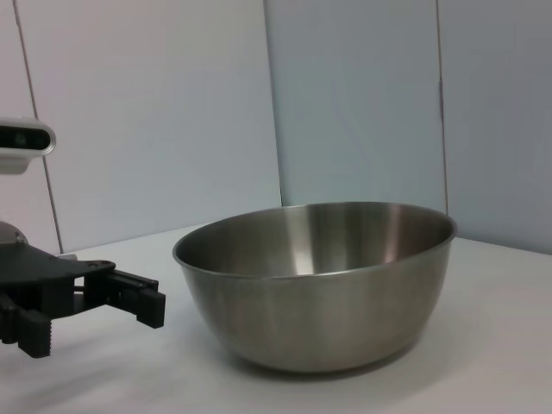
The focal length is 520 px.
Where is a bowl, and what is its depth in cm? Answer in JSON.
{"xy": [315, 288], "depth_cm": 30.0}
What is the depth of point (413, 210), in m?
0.436
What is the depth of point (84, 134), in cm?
79.8
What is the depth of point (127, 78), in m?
0.820
